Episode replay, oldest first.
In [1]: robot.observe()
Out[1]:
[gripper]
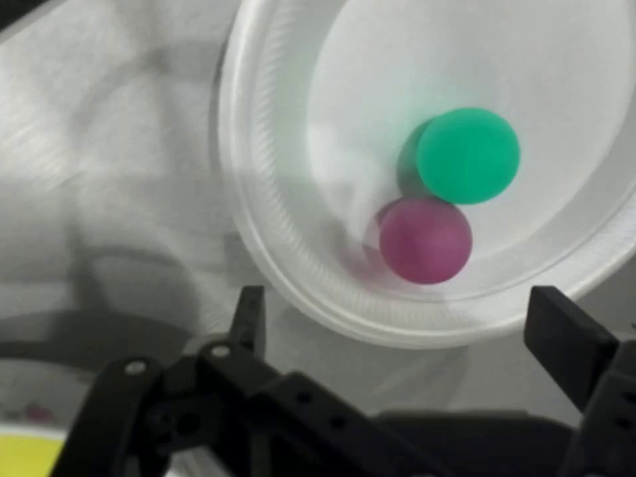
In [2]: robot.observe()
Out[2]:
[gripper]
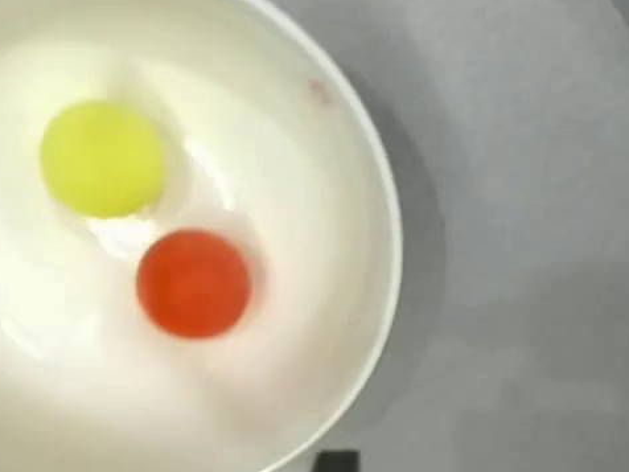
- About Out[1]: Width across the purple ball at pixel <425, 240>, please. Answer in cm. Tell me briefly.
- Best guess: 3.9 cm.
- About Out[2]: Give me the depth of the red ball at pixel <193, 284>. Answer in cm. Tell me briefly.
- Around 34.1 cm.
